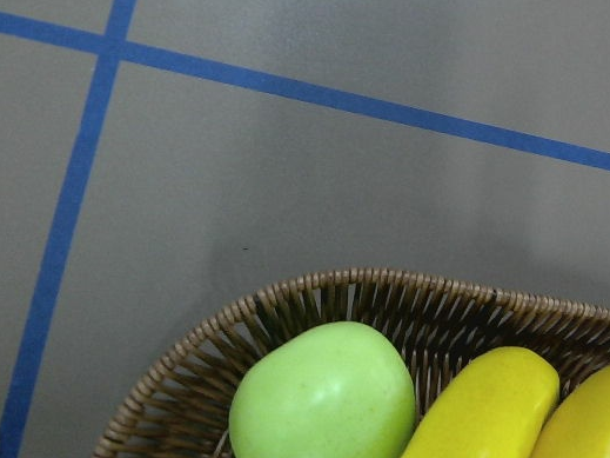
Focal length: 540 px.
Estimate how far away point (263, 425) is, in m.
0.190
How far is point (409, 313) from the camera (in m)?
0.250
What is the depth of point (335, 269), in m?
0.269
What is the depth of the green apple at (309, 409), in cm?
20.0
